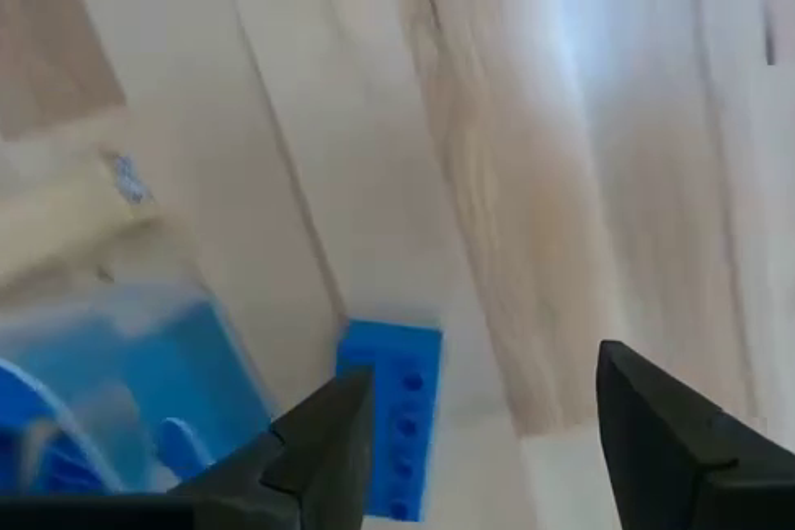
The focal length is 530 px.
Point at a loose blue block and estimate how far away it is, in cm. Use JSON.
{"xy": [392, 415], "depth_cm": 16.7}
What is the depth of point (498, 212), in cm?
16.4
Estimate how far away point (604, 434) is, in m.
0.097
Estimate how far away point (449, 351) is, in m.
0.181
